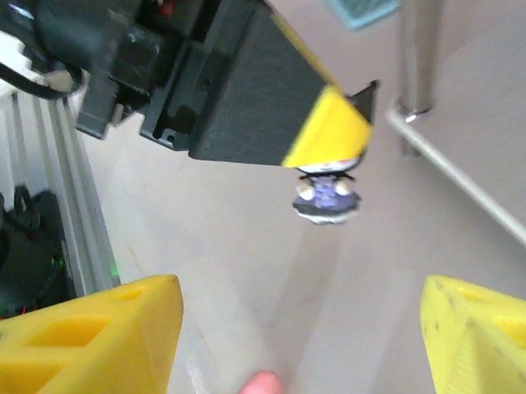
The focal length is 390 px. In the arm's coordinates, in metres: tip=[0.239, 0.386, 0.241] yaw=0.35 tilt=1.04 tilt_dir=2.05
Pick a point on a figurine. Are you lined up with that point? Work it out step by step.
Figurine: at (328, 200)
Where the gripper would land, going straight down: (363, 366)
Offset right in the image ≈ -0.002 m
Offset up in the image ≈ 0.054 m
Image right, in the arm's axes = (cos(yaw), sin(yaw)) = (cos(0.35), sin(0.35)) = (0.939, 0.343)
Image up, in the arm's axes = (-sin(yaw), cos(yaw)) = (-0.343, 0.939)
Move = offset right × image right + offset up × image up = -0.002 × (0.939, 0.343) + 0.054 × (-0.343, 0.939) = (-0.020, 0.050) m
Goal = tip + move = (0.239, 0.386) + (-0.020, 0.050) = (0.219, 0.436) m
Distance to move = √((-0.020)² + 0.050²) = 0.054 m
Lined up (within 0.02 m)? 0.054 ≥ 0.02, so no
